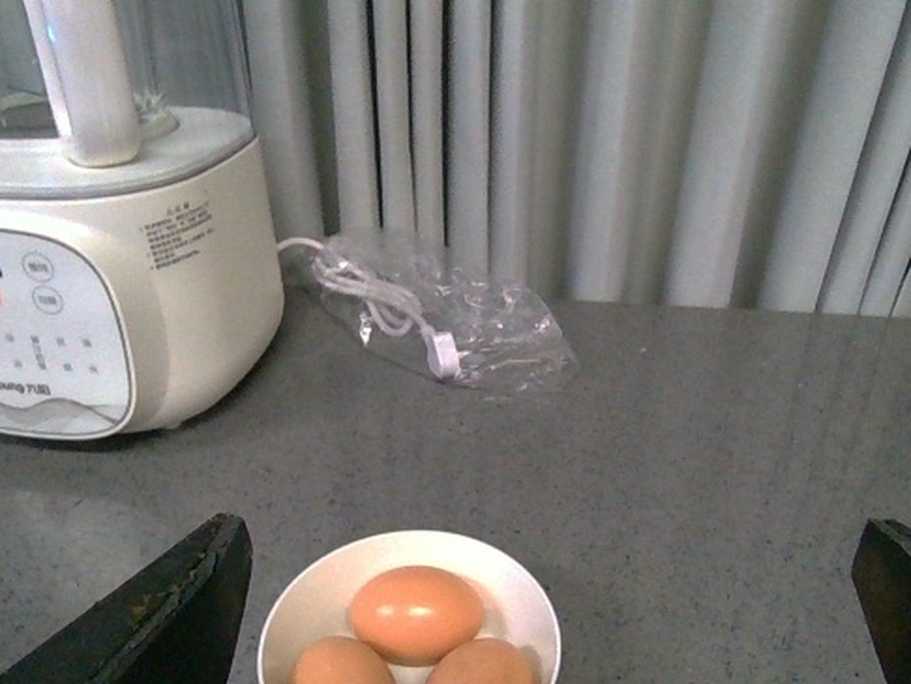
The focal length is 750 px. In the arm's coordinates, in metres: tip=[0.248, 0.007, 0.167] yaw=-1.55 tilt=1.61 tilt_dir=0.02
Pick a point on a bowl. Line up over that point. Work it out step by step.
Bowl: at (525, 596)
Spot straight below the gripper: below the picture
Offset right in the picture ≈ 0.008 m
Offset up in the picture ≈ 0.161 m
Picture right, in the arm's axes = (cos(yaw), sin(yaw)) = (cos(-1.55), sin(-1.55)) = (0.021, -1.000)
Picture up, in the arm's axes = (-sin(yaw), cos(yaw)) = (1.000, 0.021)
Move = offset right · picture right + offset up · picture up = 0.008 · (0.021, -1.000) + 0.161 · (1.000, 0.021) = (0.161, -0.005) m
Goal = tip + move = (0.248, 0.007) + (0.161, -0.005) = (0.409, 0.002) m
Distance to move = √(0.161² + (-0.005)²) = 0.161 m
Lined up to begin with (within 0.02 m)? 0.161 ≥ 0.02, so no
